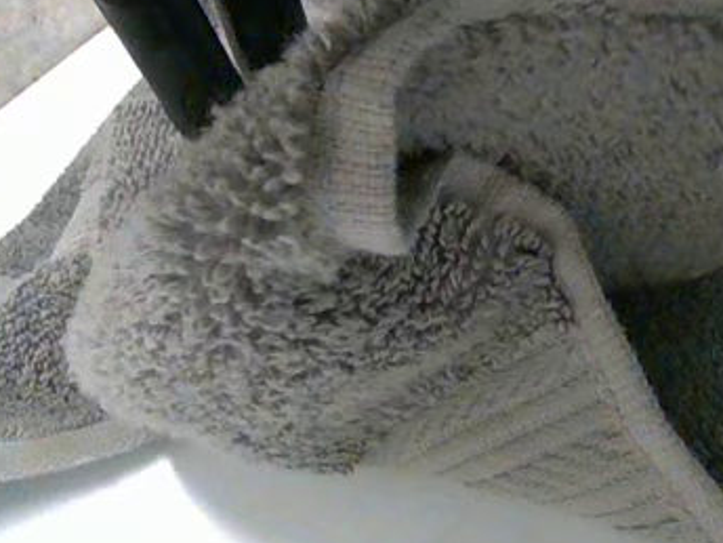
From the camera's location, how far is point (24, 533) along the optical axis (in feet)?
0.751

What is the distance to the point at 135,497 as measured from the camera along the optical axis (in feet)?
0.699

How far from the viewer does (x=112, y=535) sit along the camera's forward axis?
0.691ft

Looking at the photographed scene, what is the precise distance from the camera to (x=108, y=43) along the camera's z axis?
578 millimetres

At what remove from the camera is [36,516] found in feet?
0.750

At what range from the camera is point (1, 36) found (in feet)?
1.945
